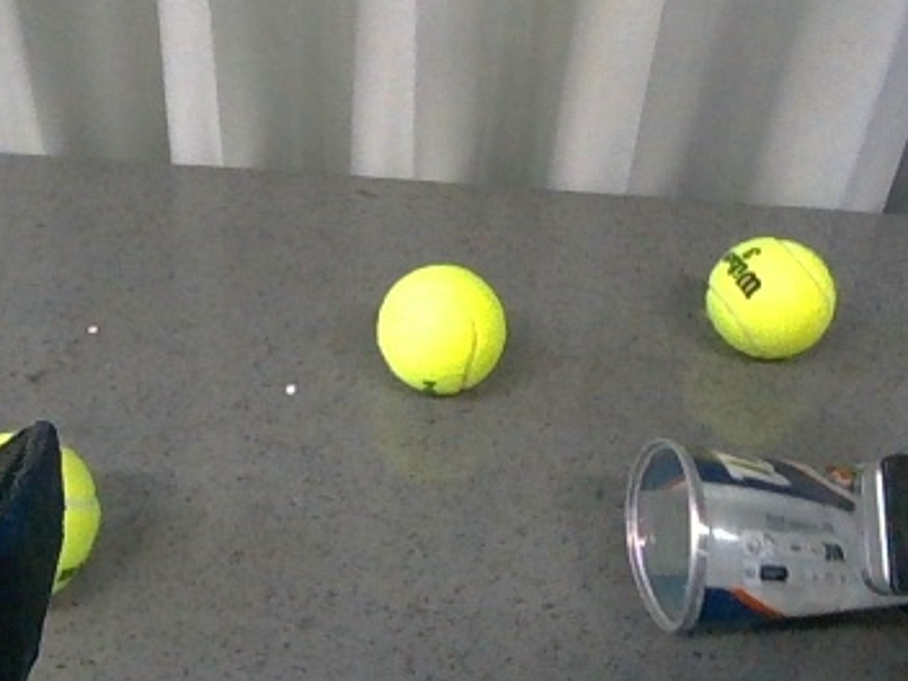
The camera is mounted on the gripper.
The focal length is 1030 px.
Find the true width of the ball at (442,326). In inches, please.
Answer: 2.6
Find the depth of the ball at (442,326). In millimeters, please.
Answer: 523
